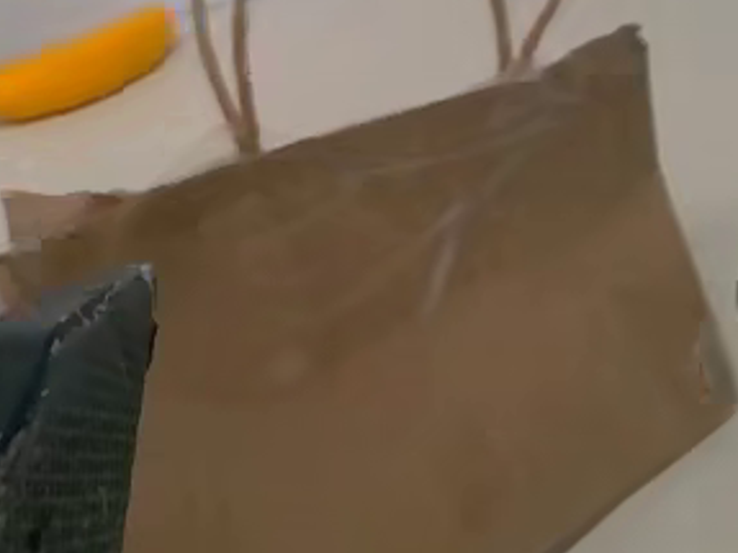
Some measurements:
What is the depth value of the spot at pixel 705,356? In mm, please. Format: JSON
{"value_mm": 317}
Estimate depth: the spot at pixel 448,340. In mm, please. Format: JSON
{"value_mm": 257}
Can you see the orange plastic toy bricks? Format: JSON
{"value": false}
